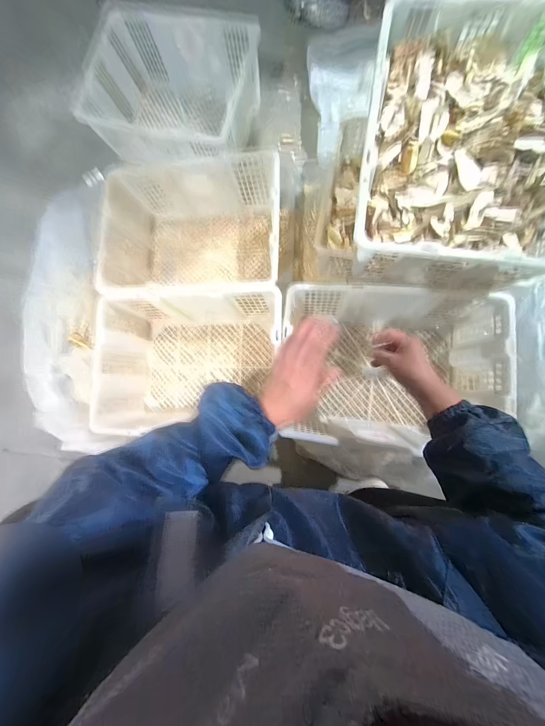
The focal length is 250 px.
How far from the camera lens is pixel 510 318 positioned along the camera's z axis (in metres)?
0.502

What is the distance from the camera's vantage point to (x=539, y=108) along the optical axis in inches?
17.45

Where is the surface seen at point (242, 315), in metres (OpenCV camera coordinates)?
(-0.085, -0.133, 0.709)

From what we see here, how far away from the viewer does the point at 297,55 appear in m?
0.807

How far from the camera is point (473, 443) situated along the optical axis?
12.66 inches

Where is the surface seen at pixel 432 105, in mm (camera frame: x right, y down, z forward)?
(282, -456, 446)

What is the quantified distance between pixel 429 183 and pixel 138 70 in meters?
1.004

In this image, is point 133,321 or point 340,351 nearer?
point 340,351

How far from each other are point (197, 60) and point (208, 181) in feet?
1.307

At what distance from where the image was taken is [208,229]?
787mm

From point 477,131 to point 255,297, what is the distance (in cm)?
49.7

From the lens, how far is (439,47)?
468mm

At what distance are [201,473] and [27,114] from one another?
1.509 metres

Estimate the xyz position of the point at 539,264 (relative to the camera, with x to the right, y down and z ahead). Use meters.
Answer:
(0.432, -0.159, 0.408)

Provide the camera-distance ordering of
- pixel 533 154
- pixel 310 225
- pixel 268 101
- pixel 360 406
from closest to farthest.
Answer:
pixel 533 154 → pixel 360 406 → pixel 310 225 → pixel 268 101

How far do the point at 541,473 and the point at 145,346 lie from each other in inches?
33.63

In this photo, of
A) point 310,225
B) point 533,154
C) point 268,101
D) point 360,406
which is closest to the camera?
point 533,154

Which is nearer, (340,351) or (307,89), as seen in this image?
(340,351)

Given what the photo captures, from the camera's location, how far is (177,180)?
0.729 m

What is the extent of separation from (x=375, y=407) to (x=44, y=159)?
154.5cm

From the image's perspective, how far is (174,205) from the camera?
0.771 meters

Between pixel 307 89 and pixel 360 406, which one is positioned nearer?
pixel 360 406

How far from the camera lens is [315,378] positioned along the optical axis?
0.355m
